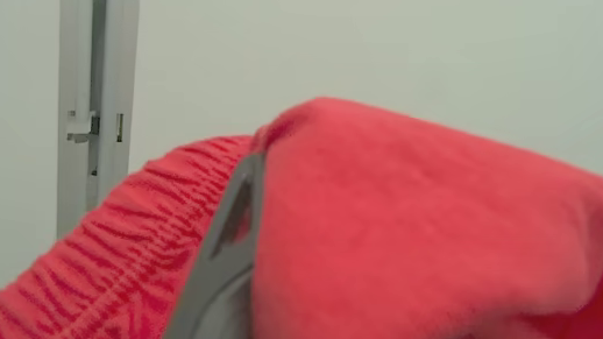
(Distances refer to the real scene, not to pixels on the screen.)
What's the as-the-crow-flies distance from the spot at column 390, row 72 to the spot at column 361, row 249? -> 0.731 metres
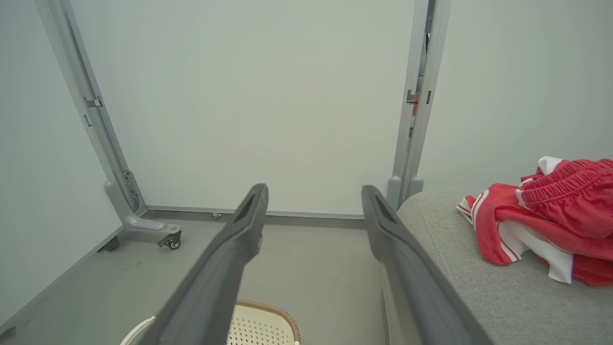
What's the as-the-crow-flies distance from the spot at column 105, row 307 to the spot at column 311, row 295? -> 0.571 metres
